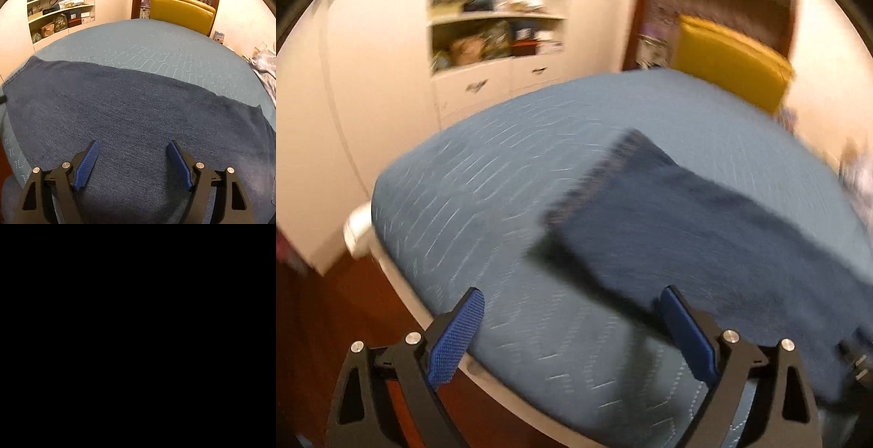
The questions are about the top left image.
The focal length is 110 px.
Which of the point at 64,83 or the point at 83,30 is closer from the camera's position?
the point at 64,83

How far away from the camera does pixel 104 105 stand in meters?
0.154

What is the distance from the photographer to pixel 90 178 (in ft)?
0.305

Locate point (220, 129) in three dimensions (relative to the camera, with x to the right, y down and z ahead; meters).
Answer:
(0.131, 0.026, 0.144)

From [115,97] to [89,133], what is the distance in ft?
0.216

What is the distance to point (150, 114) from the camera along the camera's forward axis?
15.1 cm

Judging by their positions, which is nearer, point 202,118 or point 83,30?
point 202,118

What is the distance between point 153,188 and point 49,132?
0.144m

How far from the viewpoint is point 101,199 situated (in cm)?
8.1

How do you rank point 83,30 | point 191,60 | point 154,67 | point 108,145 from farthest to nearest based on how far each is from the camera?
point 83,30 → point 191,60 → point 154,67 → point 108,145

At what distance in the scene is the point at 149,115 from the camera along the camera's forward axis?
0.491 feet

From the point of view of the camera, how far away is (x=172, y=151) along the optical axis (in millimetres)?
107

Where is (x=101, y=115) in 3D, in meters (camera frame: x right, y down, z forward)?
(-0.047, 0.004, 0.143)

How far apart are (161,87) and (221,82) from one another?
22.8cm

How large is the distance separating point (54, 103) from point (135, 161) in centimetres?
15.2

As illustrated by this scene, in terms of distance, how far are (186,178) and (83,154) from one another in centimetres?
8.5

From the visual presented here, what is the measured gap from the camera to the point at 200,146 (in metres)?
0.125

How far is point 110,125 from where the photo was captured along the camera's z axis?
0.135m

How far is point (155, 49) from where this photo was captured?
325 millimetres

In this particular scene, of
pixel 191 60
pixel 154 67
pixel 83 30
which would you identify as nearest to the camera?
pixel 154 67

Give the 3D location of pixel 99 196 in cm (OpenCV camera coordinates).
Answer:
(-3.7, 8.1, 8.2)

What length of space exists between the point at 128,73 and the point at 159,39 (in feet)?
1.158

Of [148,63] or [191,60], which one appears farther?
[191,60]
